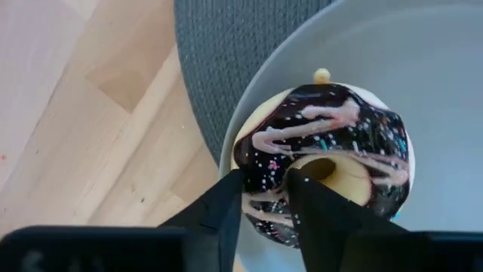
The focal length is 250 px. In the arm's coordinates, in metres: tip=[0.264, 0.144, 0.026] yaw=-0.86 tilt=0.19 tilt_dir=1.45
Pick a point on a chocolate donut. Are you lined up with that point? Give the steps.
Chocolate donut: pixel (263, 177)
Spot straight below the gripper: (266, 181)
Gap right in the picture ≈ -0.002 m
Gap up in the picture ≈ 0.003 m
Picture right, in the arm's axes = (cos(yaw), sin(yaw)) = (cos(-0.86), sin(-0.86)) = (0.652, -0.758)
Picture up, in the arm's axes = (-sin(yaw), cos(yaw)) = (0.758, 0.652)
Move = gap right × picture right + gap up × picture up = -0.002 × (0.652, -0.758) + 0.003 × (0.758, 0.652) = (0.001, 0.003) m
Goal = tip + move = (0.264, 0.144) + (0.001, 0.003) = (0.265, 0.147) m
Distance to move = √(0.001² + 0.003²) = 0.003 m
Lined up (within 0.02 m)? 0.003 < 0.02, so yes
